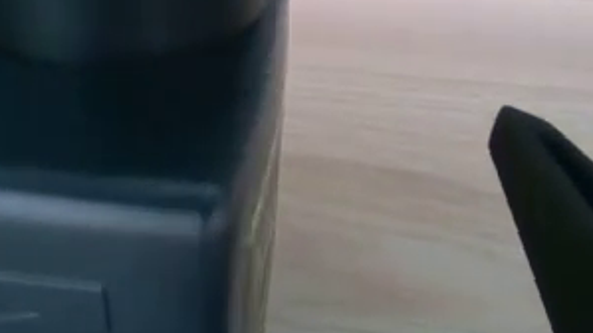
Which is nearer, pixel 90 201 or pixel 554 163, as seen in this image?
pixel 90 201

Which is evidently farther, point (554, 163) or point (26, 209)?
point (554, 163)

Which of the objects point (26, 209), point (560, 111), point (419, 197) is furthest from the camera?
point (560, 111)

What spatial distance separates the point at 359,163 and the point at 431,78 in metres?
0.068

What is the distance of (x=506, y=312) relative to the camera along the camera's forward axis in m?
0.172

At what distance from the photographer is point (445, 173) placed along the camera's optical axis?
217mm

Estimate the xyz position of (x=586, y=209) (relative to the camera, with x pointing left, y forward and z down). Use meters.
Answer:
(-0.042, 0.100, 0.006)

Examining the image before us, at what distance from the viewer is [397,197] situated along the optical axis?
8.05 inches

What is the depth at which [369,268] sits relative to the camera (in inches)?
7.06

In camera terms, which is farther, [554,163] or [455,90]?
[455,90]

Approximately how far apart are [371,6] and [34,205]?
11.22 inches

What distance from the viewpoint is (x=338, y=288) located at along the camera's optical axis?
17.2 centimetres

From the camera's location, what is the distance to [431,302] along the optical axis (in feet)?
0.564

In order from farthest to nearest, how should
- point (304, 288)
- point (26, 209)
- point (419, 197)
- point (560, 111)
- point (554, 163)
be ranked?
point (560, 111) → point (419, 197) → point (304, 288) → point (554, 163) → point (26, 209)

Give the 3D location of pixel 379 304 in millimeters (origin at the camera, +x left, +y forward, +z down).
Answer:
(-21, 170, 35)

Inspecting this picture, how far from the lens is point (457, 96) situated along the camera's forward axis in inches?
10.09

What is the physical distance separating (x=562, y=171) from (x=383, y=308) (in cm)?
7.3

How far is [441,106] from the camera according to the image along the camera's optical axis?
0.249 metres

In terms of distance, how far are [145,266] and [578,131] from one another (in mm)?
224

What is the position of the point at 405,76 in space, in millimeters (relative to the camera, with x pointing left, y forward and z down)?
(-42, 264, -36)

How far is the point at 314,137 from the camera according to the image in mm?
225

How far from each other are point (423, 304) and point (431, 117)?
90mm
